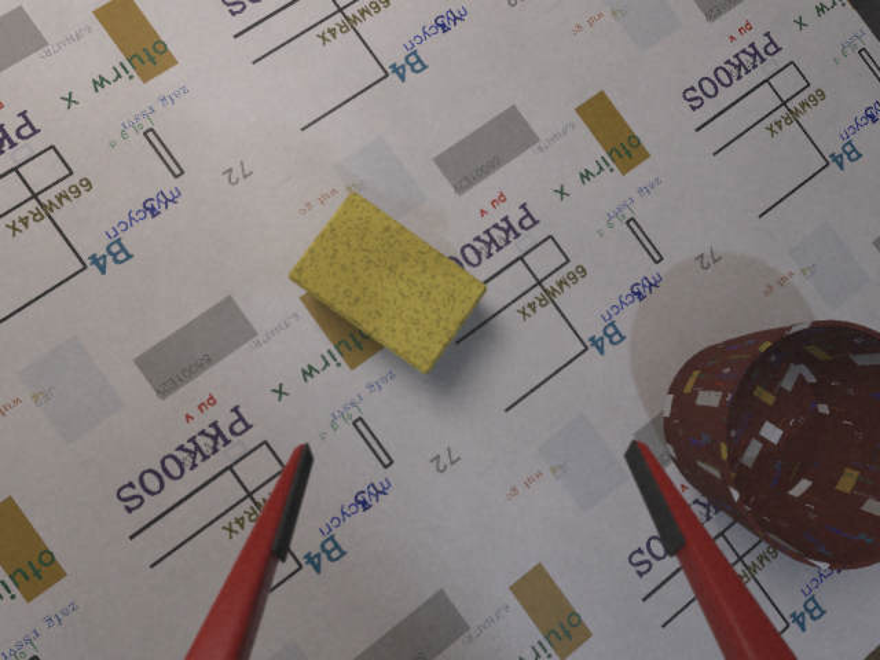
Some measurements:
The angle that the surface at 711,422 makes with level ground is 85°.
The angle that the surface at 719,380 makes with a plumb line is 6°.
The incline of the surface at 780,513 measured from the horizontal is 79°.
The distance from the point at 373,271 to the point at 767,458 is 266 mm.
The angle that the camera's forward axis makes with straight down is 5°.
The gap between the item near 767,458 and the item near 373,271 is 126 mm.
